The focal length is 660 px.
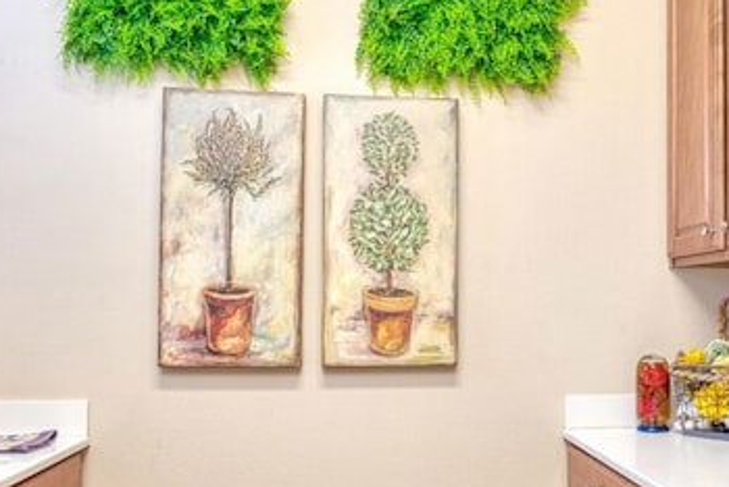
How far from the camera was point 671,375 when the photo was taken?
1.86m

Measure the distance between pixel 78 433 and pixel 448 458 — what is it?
43.4 inches

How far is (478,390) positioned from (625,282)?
1.98ft

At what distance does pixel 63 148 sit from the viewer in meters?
2.17

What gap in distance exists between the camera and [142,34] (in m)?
2.11

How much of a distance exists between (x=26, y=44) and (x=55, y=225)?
0.54m

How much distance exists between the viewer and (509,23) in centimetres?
207

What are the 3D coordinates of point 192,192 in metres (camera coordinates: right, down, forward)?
(-0.50, -0.14, 2.09)

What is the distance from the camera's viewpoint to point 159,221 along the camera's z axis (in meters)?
2.11

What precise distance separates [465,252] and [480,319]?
218 mm

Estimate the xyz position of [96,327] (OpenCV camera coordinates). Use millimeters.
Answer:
(-779, 261, 2098)

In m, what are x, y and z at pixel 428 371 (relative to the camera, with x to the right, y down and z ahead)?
(0.20, 0.41, 2.04)

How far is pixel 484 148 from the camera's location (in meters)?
2.11

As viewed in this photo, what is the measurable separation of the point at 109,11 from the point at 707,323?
2.07 metres

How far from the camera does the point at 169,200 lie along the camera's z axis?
82.5 inches

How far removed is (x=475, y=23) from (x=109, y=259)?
4.33ft

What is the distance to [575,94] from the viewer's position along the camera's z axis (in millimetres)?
2115

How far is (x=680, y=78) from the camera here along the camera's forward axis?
6.51ft
